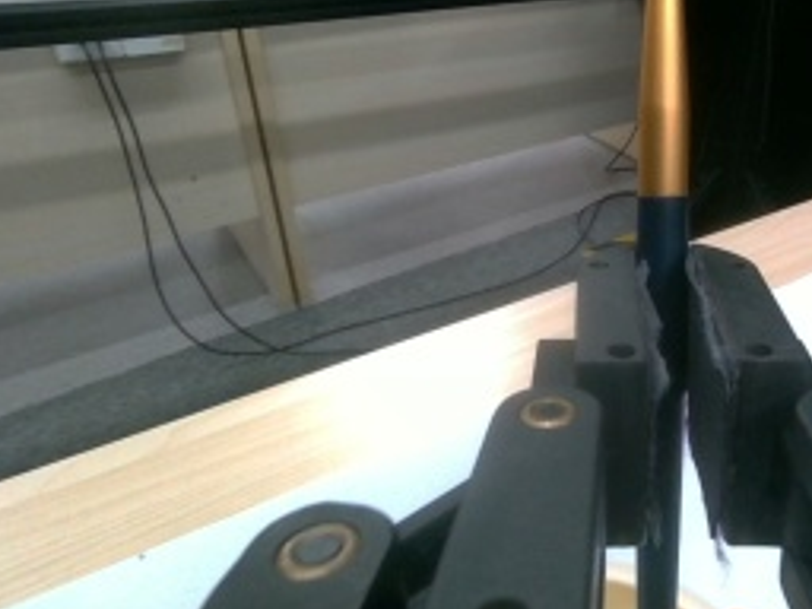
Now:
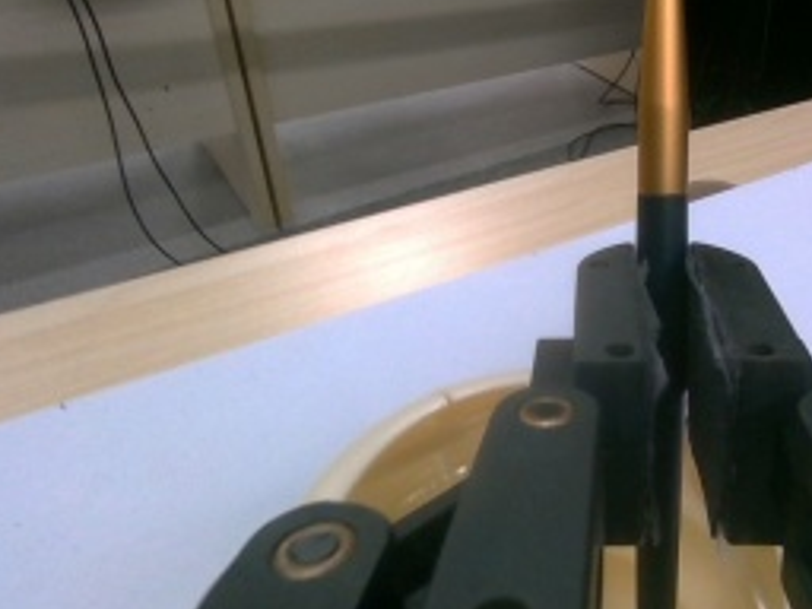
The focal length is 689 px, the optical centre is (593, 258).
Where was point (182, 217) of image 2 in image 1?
[203, 296]
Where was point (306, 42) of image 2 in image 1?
[325, 130]
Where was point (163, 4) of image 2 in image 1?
[193, 101]
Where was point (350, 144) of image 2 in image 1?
[366, 221]
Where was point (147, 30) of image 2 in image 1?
[178, 125]
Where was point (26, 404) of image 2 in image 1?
[105, 547]
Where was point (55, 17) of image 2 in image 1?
[94, 118]
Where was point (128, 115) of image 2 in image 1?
[157, 205]
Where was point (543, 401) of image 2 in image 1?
on the gripper
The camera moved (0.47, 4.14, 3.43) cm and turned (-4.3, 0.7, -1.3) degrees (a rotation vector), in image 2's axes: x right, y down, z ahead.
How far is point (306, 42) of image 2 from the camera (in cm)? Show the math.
Same point in image 1: (325, 130)
Lens distortion: small
With the camera's turn undone = (325, 130) rotated by (4.3, -0.7, 1.3) degrees = (314, 69)
Parallax in y = 69 - 42 = 27 px
Pixels from centre = 69 - 258 = -189 px
Depth = (focal length * move down - pixels from centre * move ahead) / parallax = (689 * 4.14 - (-189) * 3.43) / 27 = (2852.46 - (-648.27)) / 27 = 3500.73 / 27 = 129.7 cm
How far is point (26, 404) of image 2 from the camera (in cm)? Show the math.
Same point in image 1: (105, 547)
Lens distortion: small
With the camera's turn undone = (105, 547) rotated by (4.3, -0.7, 1.3) degrees = (100, 479)
Parallax in y = 479 - 404 = 75 px
Pixels from centre = 479 - 258 = 221 px
Depth = (focal length * move down - pixels from centre * move ahead) / parallax = (689 * 4.14 - 221 * 3.43) / 75 = (2852.46 - 758.03) / 75 = 2094.43 / 75 = 27.9 cm
